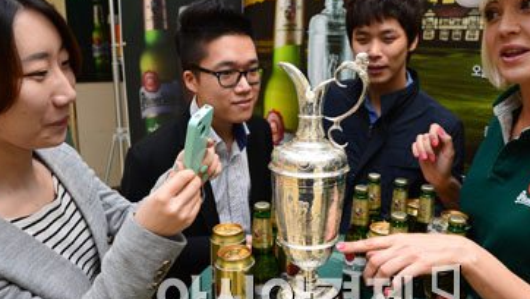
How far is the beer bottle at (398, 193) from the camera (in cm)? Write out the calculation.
Edge pixels: (402, 177), (398, 212)
Actual span ≈ 9.2 cm
Span in the image = √((402 − 398)² + (212 − 177)²) = 35 px
Focal length ≈ 430 px
Depth = focal length × actual span ÷ span in the image = 430 × 9.2 ÷ 35 = 113.0 cm
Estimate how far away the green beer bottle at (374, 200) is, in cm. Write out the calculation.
Edge pixels: (374, 172), (375, 221)
Actual span ≈ 13.6 cm
Span in the image = √((375 − 374)² + (221 − 172)²) = 49 px
Depth = focal length × actual span ÷ span in the image = 430 × 13.6 ÷ 49 = 119.3 cm
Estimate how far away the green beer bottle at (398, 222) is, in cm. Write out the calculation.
Edge pixels: (398, 211), (398, 233)
Actual span ≈ 5.4 cm
Span in the image = 233 − 211 = 22 px
Depth = focal length × actual span ÷ span in the image = 430 × 5.4 ÷ 22 = 105.5 cm
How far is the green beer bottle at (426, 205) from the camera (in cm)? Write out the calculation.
Edge pixels: (431, 184), (422, 232)
Actual span ≈ 12.9 cm
Span in the image = √((431 − 422)² + (232 − 184)²) = 49 px
Depth = focal length × actual span ÷ span in the image = 430 × 12.9 ÷ 49 = 113.2 cm
